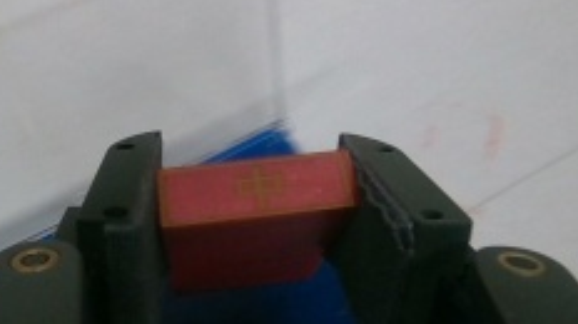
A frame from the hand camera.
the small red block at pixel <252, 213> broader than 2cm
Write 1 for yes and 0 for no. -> 1
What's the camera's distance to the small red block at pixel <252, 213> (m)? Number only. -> 0.097
